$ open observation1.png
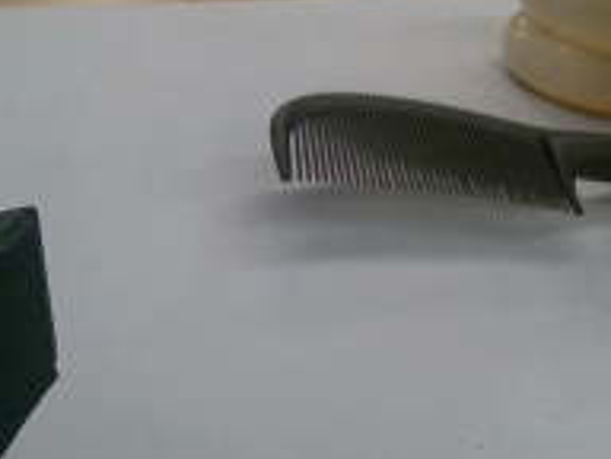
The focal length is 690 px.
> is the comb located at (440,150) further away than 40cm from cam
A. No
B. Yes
A
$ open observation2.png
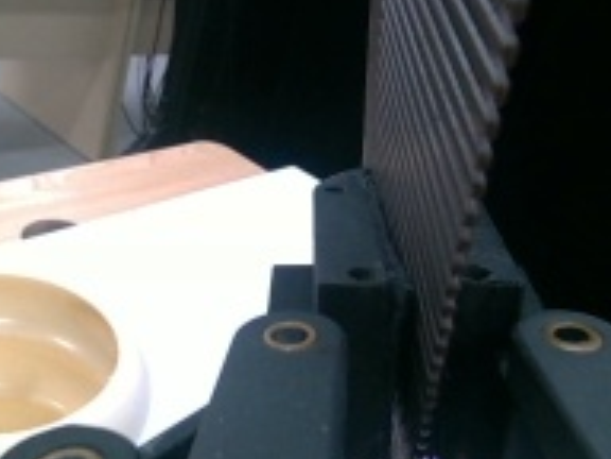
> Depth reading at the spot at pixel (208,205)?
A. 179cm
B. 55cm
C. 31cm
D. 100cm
B
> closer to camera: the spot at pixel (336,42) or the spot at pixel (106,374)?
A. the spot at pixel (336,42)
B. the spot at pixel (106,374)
B
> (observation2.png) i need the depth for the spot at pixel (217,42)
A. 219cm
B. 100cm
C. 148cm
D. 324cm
C
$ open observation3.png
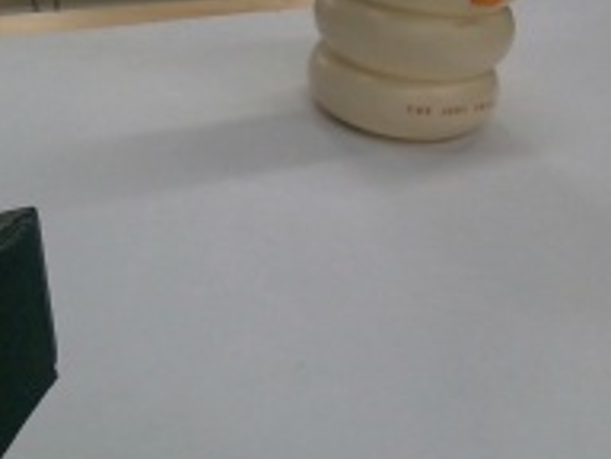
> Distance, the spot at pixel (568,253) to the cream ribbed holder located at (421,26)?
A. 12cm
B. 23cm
A
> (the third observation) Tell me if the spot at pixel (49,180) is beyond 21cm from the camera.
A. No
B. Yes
B
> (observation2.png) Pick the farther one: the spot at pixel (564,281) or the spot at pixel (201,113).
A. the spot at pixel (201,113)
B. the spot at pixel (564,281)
A
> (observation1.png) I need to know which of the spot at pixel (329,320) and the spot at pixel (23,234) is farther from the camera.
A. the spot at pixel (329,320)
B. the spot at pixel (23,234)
A
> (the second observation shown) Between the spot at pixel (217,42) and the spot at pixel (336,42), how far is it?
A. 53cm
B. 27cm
B
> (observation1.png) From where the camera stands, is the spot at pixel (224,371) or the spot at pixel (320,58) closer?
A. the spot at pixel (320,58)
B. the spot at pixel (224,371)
B
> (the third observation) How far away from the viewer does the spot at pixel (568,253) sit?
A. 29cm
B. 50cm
A
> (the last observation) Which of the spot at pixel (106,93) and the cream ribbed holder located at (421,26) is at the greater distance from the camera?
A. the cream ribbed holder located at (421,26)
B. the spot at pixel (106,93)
B
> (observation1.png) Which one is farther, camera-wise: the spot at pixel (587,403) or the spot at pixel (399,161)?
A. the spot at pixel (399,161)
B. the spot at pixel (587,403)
A
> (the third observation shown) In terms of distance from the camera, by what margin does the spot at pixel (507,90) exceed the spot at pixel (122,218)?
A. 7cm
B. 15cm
B
